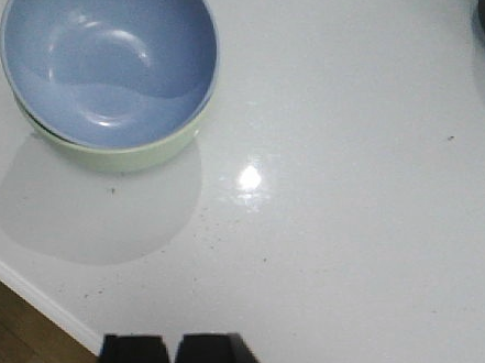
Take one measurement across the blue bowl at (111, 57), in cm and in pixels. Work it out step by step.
Physical size ≈ 13.2 cm
Edges: (2, 63), (216, 63)
Size in pixels = 216 - 2 = 214 px
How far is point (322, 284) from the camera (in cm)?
34.4
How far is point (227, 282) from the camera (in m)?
0.346
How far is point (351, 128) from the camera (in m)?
0.399
